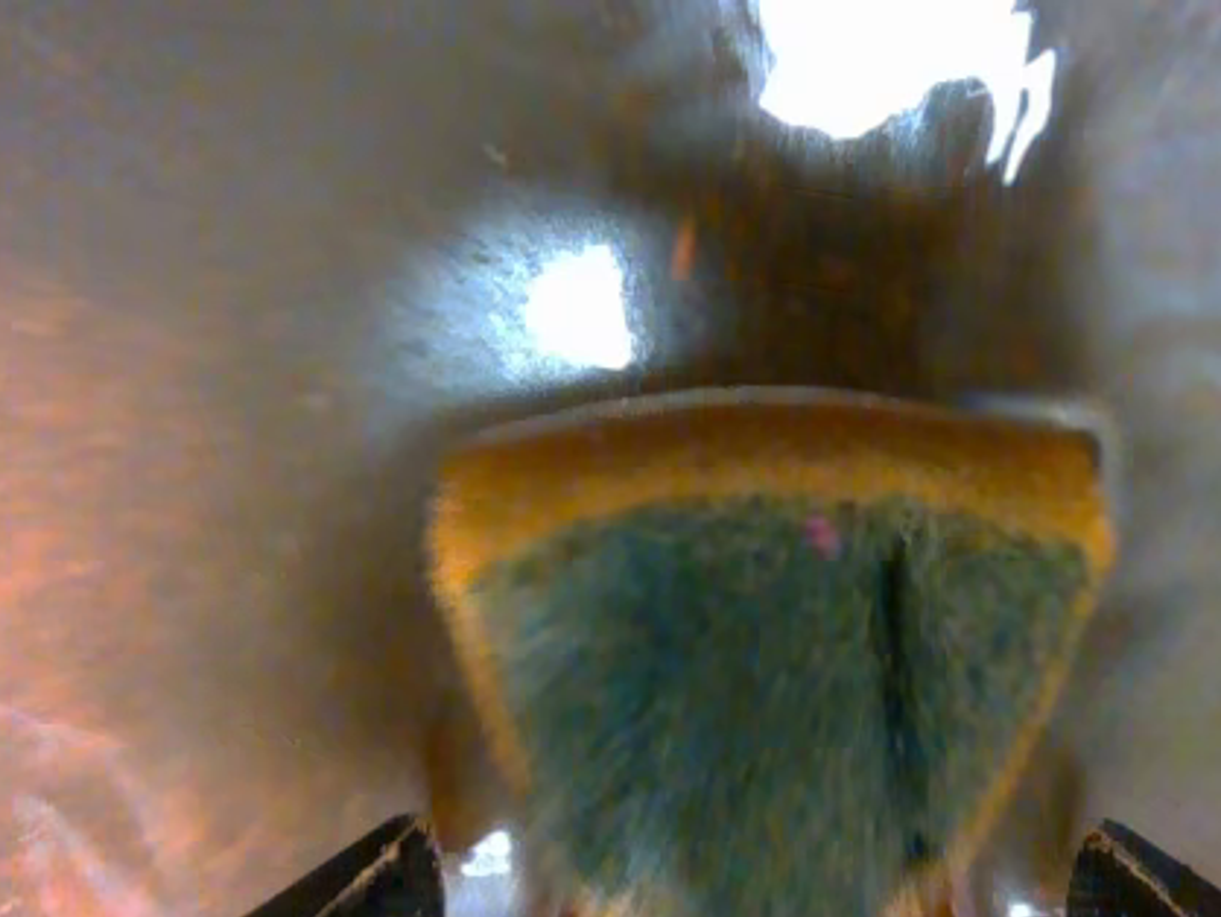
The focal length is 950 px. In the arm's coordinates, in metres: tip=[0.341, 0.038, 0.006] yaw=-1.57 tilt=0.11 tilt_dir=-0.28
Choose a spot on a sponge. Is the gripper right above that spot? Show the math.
Sponge: pixel (769, 579)
Where the gripper would land: (747, 822)
Offset right in the picture ≈ 0.001 m
Offset up in the picture ≈ 0.035 m
Picture right, in the arm's axes = (cos(yaw), sin(yaw)) = (cos(-1.57), sin(-1.57)) = (0.001, -1.000)
Picture up, in the arm's axes = (-sin(yaw), cos(yaw)) = (1.000, 0.001)
Move = offset right × picture right + offset up × picture up = 0.001 × (0.001, -1.000) + 0.035 × (1.000, 0.001) = (0.035, -0.001) m
Target = tip + move = (0.341, 0.038) + (0.035, -0.001) = (0.376, 0.037) m
Distance to move = √(0.035² + (-0.001)²) = 0.035 m
Lined up (within 0.02 m)? 0.035 ≥ 0.02, so no
